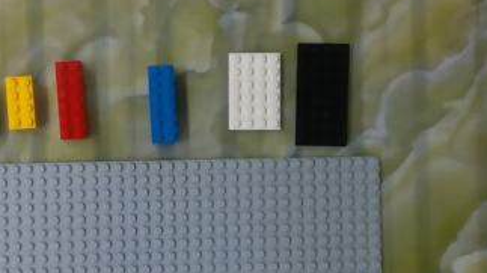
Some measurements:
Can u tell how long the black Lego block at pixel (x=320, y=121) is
6.3 centimetres
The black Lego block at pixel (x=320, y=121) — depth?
42.4 centimetres
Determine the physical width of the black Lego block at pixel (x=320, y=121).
3.2 centimetres
